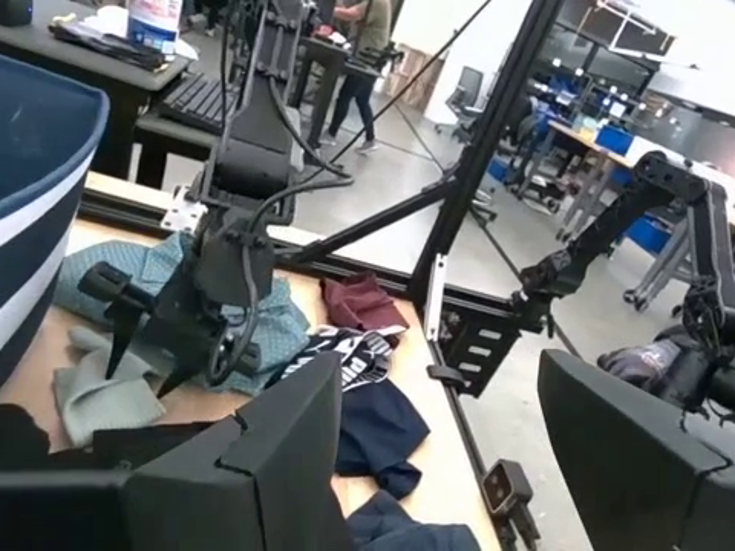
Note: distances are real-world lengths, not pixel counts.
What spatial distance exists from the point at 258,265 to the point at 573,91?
232.56 inches

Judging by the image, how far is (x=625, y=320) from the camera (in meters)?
3.99

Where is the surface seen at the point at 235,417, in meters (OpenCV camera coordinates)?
(-0.020, 0.021, 0.076)

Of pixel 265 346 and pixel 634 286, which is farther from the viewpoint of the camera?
pixel 634 286

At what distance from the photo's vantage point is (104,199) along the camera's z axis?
2.695 ft

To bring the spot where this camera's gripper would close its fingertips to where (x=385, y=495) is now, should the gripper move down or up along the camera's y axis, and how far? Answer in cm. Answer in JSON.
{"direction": "down", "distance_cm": 19.8}

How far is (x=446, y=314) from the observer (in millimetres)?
960

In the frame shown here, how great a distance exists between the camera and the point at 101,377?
0.48 m

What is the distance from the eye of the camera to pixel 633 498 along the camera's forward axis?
69 mm

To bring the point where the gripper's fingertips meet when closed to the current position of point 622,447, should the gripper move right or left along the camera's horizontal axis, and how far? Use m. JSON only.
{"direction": "right", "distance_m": 0.023}

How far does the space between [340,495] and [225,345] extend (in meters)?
0.19

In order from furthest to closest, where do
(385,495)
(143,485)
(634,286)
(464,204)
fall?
(634,286)
(464,204)
(385,495)
(143,485)

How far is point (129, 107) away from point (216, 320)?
80.7cm

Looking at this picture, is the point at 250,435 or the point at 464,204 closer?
the point at 250,435

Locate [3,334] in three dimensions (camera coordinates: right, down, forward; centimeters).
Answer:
(-27.0, 4.4, 37.9)

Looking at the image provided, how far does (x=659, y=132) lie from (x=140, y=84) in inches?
207.52

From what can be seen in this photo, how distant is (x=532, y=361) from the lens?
2.96 metres

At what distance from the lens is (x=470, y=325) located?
97.0 cm

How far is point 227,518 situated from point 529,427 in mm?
2562

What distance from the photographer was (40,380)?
1.619 feet

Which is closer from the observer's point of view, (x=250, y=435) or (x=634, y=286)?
(x=250, y=435)

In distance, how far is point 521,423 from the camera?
238.4cm

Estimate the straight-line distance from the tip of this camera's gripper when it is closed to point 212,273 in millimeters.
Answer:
326

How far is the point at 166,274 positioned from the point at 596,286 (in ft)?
14.78

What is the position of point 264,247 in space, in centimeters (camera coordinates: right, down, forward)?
(-8.4, -2.3, 41.2)

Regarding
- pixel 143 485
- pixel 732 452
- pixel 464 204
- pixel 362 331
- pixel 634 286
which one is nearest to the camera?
pixel 143 485

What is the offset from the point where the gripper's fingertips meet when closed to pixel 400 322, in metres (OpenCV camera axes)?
(0.038, 0.054, 0.678)
